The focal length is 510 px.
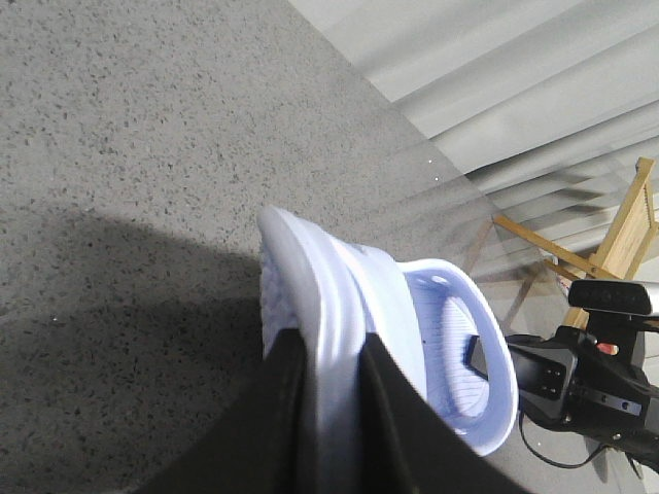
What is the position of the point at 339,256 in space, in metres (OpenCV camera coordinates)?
(0.002, 0.008, 0.132)

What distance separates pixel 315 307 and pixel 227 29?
0.301 m

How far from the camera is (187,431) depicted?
22.3 cm

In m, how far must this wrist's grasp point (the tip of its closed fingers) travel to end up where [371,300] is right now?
0.045

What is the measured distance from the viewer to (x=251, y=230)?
0.309 m

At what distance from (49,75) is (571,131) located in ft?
2.500

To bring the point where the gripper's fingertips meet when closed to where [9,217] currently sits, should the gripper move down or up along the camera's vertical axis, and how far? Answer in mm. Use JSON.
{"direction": "up", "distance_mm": 36}

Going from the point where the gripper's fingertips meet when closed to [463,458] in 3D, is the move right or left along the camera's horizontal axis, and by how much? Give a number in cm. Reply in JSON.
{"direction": "right", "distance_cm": 1.9}

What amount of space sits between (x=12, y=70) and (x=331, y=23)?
353mm

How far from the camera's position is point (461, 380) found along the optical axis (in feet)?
1.088

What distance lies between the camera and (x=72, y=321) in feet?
0.637

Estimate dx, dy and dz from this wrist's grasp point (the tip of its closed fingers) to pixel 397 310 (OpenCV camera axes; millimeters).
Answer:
(24, -4, 59)

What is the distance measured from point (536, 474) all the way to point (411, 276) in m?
0.541

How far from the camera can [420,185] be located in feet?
2.129

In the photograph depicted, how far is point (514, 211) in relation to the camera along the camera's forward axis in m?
1.048

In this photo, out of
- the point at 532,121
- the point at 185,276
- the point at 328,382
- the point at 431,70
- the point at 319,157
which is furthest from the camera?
the point at 532,121

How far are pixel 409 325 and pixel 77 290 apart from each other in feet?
0.422

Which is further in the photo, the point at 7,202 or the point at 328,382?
the point at 7,202

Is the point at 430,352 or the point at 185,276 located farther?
the point at 430,352

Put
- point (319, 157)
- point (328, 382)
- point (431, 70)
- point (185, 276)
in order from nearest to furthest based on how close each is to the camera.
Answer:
point (328, 382)
point (185, 276)
point (319, 157)
point (431, 70)

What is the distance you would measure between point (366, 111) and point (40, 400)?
445 mm

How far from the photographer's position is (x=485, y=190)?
949 mm

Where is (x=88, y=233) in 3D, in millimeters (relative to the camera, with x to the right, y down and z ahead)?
(-100, 3, 212)

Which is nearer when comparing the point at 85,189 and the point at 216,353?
the point at 85,189

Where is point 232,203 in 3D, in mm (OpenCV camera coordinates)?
(-58, -14, 301)

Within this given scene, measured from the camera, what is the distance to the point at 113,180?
232 millimetres

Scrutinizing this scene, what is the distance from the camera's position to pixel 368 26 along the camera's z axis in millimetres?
523
